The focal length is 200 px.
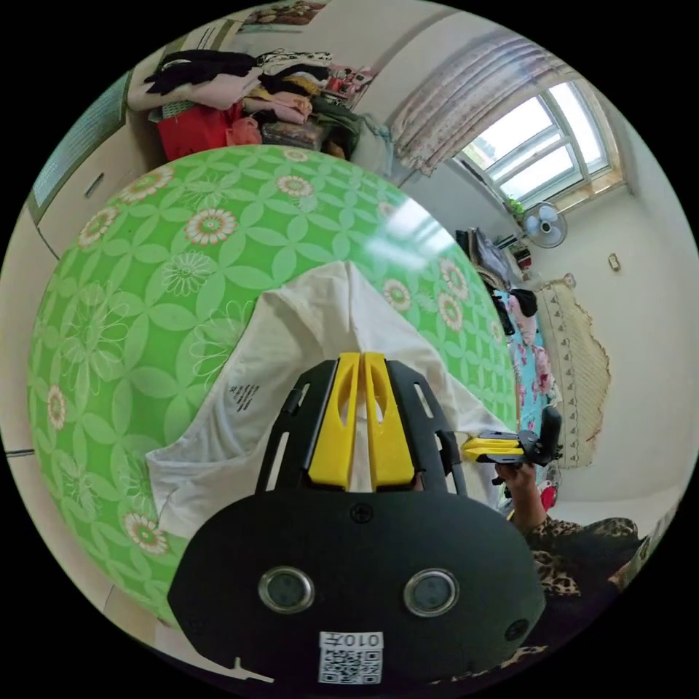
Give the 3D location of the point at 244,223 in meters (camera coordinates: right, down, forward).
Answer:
(-0.135, -0.165, 0.203)

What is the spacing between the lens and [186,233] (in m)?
0.168

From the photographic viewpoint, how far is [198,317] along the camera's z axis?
0.544 feet

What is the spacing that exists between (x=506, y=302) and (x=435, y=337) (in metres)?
1.297

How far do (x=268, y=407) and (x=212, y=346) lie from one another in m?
0.079

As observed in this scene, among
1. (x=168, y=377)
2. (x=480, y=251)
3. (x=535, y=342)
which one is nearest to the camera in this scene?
(x=168, y=377)

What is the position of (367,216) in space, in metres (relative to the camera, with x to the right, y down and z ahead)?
(0.025, -0.240, 0.304)

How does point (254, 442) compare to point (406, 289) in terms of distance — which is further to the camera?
point (406, 289)

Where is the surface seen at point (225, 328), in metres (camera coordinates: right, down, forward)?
(-0.124, -0.028, 0.177)

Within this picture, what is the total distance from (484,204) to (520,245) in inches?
29.74

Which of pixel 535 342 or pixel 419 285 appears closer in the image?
pixel 419 285

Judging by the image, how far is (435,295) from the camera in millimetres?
336

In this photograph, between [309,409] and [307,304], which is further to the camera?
[307,304]

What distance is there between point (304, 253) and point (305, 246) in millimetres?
11

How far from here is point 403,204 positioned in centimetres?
37.1

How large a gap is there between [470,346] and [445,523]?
1.230 ft

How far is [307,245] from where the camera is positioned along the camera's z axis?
238 mm

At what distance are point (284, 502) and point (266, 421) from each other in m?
0.145

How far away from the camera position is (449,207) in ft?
4.346

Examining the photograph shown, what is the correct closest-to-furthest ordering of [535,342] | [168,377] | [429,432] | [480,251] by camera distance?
[429,432], [168,377], [480,251], [535,342]

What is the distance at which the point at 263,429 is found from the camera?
0.176 metres

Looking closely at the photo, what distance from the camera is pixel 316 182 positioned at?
273 millimetres

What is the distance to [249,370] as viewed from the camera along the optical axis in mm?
181
